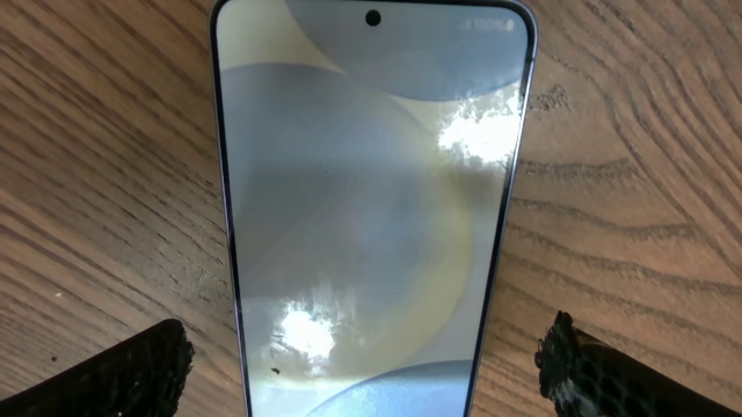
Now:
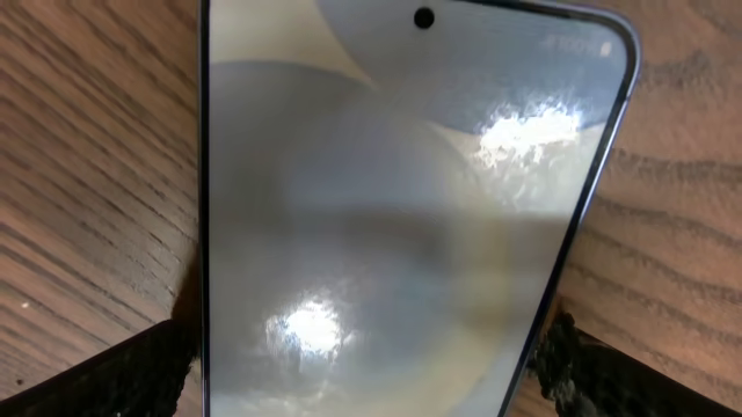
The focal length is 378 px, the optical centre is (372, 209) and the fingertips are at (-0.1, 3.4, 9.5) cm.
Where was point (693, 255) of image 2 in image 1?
[576, 234]
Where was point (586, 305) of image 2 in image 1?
[499, 276]
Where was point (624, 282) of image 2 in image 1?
[526, 257]
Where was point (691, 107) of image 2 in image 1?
[557, 123]
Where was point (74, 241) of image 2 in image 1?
[98, 242]
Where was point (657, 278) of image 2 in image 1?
[551, 253]
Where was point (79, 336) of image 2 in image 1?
[102, 318]
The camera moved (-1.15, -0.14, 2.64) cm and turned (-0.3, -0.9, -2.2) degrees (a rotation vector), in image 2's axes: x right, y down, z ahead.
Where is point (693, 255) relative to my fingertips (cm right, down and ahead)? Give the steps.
Match in image 1: (576, 234)
Lens distortion: small
Without the rotation = (576, 234) rotated by (0.3, 0.9, 2.2) degrees = (583, 240)
Parallax in x = 583 - 693 = -110 px
Pixels from centre = 583 - 372 = 211 px
Depth = (focal length * move right - pixels from centre * move ahead) / parallax = (378 * (-1.15) - 211 * 2.64) / (-110) = (-434.7 - 557.04) / (-110) = -991.74 / (-110) = 9.0 cm
Right of the camera = (x - centre x) * depth / focal length = (693 - 372) * 9.0 / 378 = 7.6 cm
Down from the camera = (y - centre y) * depth / focal length = (255 - 209) * 9.0 / 378 = 1.1 cm
From the fingertips = (right, down, depth) - fingertips = (7.6, 1.1, 9.0) - (-0.1, 3.4, 9.5) = (7.7, -2.3, -0.5) cm
Between the fingers? no
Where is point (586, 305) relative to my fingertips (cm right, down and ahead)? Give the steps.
Match in image 1: (499, 276)
Lens distortion: small
Without the rotation = (499, 276) rotated by (0.3, 0.9, 2.2) degrees = (503, 279)
Parallax in x = 503 - 586 = -83 px
Pixels from centre = 503 - 372 = 131 px
Depth = (focal length * move right - pixels from centre * move ahead) / parallax = (378 * (-1.15) - 131 * 2.64) / (-83) = (-434.7 - 345.84) / (-83) = -780.54 / (-83) = 9.4 cm
Right of the camera = (x - centre x) * depth / focal length = (586 - 372) * 9.4 / 378 = 5.3 cm
Down from the camera = (y - centre y) * depth / focal length = (305 - 209) * 9.4 / 378 = 2.4 cm
From the fingertips = (right, down, depth) - fingertips = (5.3, 2.4, 9.4) - (-0.1, 3.4, 9.5) = (5.4, -1.0, -0.1) cm
Between the fingers? no
